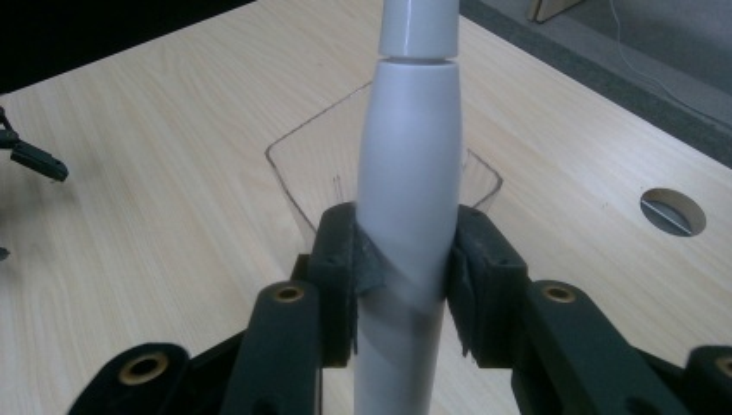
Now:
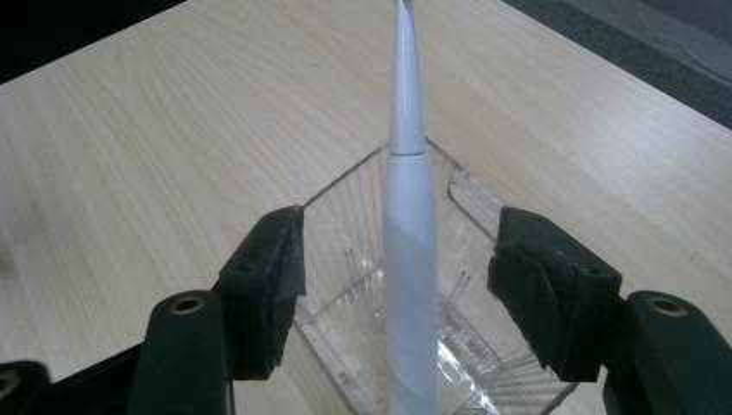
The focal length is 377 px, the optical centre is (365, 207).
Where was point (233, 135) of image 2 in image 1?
[252, 112]
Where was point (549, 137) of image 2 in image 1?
[503, 120]
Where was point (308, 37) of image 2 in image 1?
[316, 43]
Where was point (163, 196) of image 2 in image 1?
[194, 153]
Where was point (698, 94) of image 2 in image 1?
[673, 124]
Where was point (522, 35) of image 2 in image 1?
[488, 47]
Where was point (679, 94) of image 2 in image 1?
[656, 124]
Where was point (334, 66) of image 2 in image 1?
[335, 65]
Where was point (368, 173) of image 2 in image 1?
[349, 108]
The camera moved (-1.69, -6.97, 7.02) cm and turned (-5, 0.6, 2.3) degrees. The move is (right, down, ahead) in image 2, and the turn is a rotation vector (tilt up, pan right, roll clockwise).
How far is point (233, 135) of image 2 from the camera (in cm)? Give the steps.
Same point in image 1: (252, 112)
Lens distortion: small
With the camera's turn undone = (252, 112) rotated by (5, -0.6, -2.3) degrees = (240, 81)
Parallax in y = 81 - 135 = -54 px
Pixels from centre = 81 - 207 = -126 px
Depth = (focal length * move down - pixels from centre * move ahead) / parallax = (377 * (-6.97) - (-126) * 7.02) / (-54) = (-2627.69 - (-884.52)) / (-54) = -1743.17 / (-54) = 32.3 cm
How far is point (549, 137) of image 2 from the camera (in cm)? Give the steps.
Same point in image 1: (503, 120)
Lens distortion: small
With the camera's turn undone = (503, 120) rotated by (5, -0.6, -2.3) degrees = (498, 79)
Parallax in y = 79 - 137 = -58 px
Pixels from centre = 79 - 207 = -128 px
Depth = (focal length * move down - pixels from centre * move ahead) / parallax = (377 * (-6.97) - (-128) * 7.02) / (-58) = (-2627.69 - (-898.56)) / (-58) = -1729.13 / (-58) = 29.8 cm
